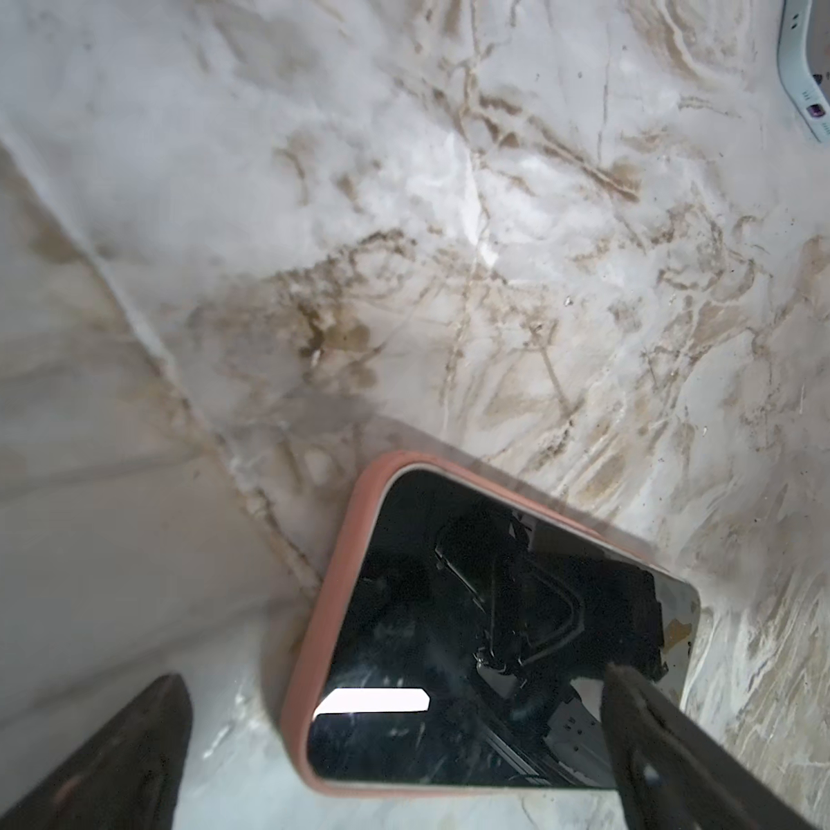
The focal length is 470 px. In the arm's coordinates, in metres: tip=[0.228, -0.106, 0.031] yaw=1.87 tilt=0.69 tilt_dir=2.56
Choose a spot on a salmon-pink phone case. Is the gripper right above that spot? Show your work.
Salmon-pink phone case: at (329, 611)
Spot straight below the gripper: (357, 674)
Offset right in the picture ≈ -0.006 m
Offset up in the picture ≈ 0.013 m
Picture right, in the arm's axes = (cos(yaw), sin(yaw)) = (cos(1.87), sin(1.87)) = (-0.295, 0.956)
Picture up, in the arm's axes = (-sin(yaw), cos(yaw)) = (-0.956, -0.295)
Move = offset right × picture right + offset up × picture up = -0.006 × (-0.295, 0.956) + 0.013 × (-0.956, -0.295) = (-0.011, -0.010) m
Target = tip + move = (0.228, -0.106) + (-0.011, -0.010) = (0.217, -0.116) m
Distance to move = √((-0.011)² + (-0.010)²) = 0.015 m
Lined up (within 0.02 m)? 0.015 < 0.02, so yes
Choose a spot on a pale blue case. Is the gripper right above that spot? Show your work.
Pale blue case: at (817, 64)
Spot straight below the gripper: (357, 674)
Offset right in the picture ≈ 0.248 m
Offset up in the picture ≈ 0.211 m
Picture right, in the arm's axes = (cos(yaw), sin(yaw)) = (cos(1.87), sin(1.87)) = (-0.295, 0.956)
Picture up, in the arm's axes = (-sin(yaw), cos(yaw)) = (-0.956, -0.295)
Move = offset right × picture right + offset up × picture up = 0.248 × (-0.295, 0.956) + 0.211 × (-0.956, -0.295) = (-0.275, 0.175) m
Target = tip + move = (0.228, -0.106) + (-0.275, 0.175) = (-0.047, 0.069) m
Distance to move = √((-0.275)² + 0.175²) = 0.326 m
Lined up (within 0.02 m)? 0.326 ≥ 0.02, so no
